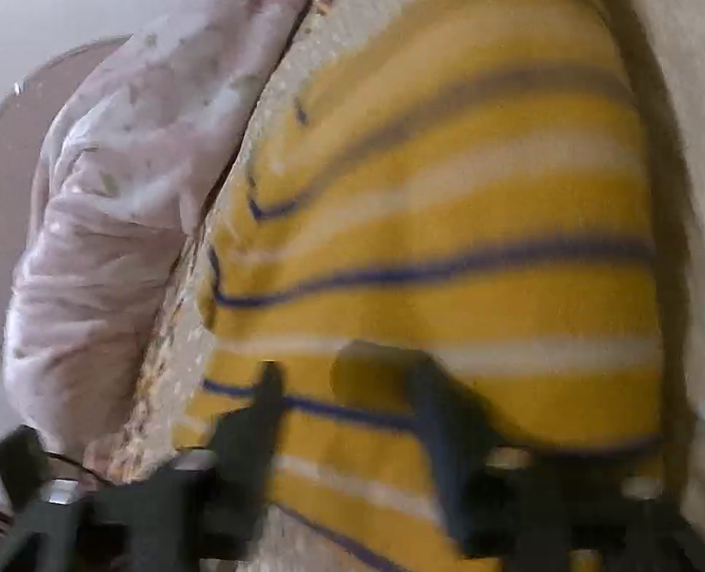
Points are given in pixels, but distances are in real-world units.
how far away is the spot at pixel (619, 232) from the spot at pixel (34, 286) 77.0 centimeters
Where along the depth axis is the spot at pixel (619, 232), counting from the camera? 8.5 centimeters
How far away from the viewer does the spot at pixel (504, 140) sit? 10.6 centimeters
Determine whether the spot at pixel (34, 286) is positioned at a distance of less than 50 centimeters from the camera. No
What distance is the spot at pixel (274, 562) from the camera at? 19.5 centimeters
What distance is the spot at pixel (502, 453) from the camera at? 7.9 centimeters
